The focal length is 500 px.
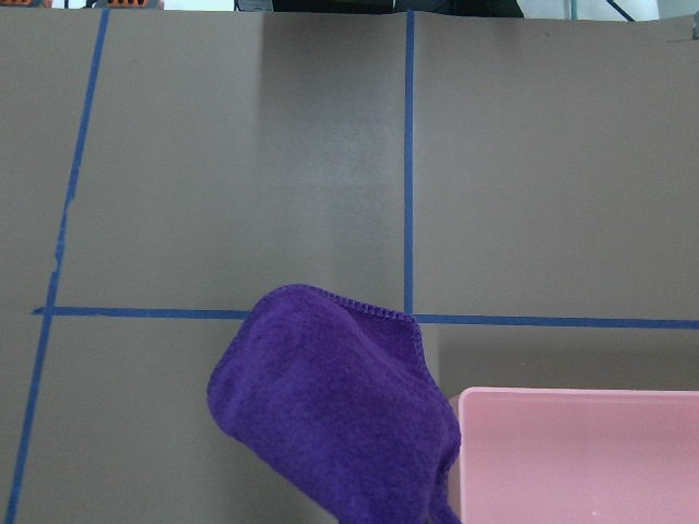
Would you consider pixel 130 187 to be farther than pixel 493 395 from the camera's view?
Yes

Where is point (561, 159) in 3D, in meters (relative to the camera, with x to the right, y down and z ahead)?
(0.258, -0.123, 0.618)

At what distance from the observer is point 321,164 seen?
60.4cm

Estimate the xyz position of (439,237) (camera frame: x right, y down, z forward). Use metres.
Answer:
(0.103, -0.027, 0.589)

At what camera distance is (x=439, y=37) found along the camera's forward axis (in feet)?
2.139

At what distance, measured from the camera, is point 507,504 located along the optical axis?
0.516 meters

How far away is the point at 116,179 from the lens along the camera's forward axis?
0.589m

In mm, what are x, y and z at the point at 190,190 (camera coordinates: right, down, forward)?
(-187, -82, 589)

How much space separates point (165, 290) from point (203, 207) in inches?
4.09

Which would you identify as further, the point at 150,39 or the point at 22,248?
the point at 150,39

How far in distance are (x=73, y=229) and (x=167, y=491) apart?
0.305m

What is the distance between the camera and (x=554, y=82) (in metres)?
0.643

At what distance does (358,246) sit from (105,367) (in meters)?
0.304

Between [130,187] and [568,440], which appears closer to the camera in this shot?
[568,440]

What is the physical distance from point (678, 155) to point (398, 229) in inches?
14.43

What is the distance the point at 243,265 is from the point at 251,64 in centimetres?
25.8

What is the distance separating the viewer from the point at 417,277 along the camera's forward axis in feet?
1.890

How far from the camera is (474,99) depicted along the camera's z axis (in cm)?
63.2

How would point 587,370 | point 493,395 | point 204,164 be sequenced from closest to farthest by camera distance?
point 493,395, point 587,370, point 204,164

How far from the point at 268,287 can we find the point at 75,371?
0.220 metres

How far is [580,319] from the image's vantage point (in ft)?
1.876

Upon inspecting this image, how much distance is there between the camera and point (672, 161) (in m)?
0.623

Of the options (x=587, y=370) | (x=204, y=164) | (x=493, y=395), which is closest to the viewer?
(x=493, y=395)
